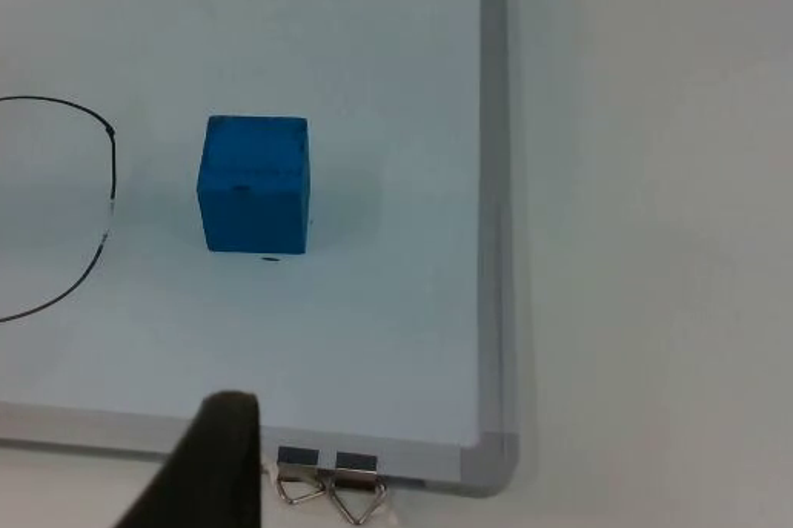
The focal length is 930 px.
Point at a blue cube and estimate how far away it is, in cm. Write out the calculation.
Location: (255, 157)
Edges: (251, 253), (255, 118)
Apparent size = sqrt((255 - 251)**2 + (253 - 118)**2) = 135 px
Actual size ~ 6.6 cm
Distance from the camera = focal length * actual size / apparent size = 930 * 6.6 / 135 = 45.5 cm
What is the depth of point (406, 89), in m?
0.532
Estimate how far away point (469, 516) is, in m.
0.377
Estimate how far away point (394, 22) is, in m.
0.570
